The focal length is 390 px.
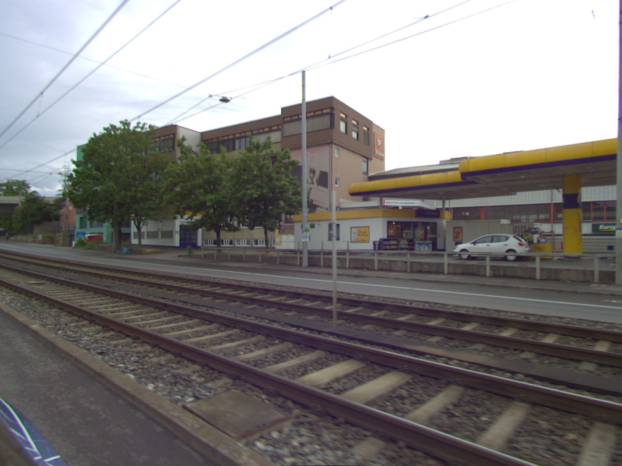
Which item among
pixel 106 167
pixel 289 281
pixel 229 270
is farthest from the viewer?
pixel 106 167

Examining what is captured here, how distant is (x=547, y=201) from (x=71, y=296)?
40.6 meters

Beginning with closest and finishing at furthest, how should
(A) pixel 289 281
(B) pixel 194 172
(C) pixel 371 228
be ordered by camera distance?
(A) pixel 289 281
(C) pixel 371 228
(B) pixel 194 172

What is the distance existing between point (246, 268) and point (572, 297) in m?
19.9

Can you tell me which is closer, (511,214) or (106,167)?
(511,214)

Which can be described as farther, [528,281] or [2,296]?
[528,281]

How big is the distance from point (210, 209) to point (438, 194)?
54.1 feet

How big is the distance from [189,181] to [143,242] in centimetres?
2893

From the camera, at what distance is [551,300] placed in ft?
37.2

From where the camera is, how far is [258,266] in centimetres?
2814

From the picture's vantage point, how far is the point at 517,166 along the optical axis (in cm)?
1819

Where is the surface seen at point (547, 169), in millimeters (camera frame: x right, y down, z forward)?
(10944, -2871, 17406)

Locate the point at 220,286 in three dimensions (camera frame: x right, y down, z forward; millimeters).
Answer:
(-3388, 1933, 14751)

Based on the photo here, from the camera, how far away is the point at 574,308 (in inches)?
392

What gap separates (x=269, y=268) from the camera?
26.4m

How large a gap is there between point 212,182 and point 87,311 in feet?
71.7

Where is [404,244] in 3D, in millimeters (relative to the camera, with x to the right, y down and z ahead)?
(6910, 794, 28272)

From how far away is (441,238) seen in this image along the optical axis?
97.2ft

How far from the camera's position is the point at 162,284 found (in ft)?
52.0

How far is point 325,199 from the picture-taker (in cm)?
4154

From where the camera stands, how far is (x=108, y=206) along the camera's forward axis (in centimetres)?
4850

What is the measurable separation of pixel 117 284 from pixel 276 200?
13.6m
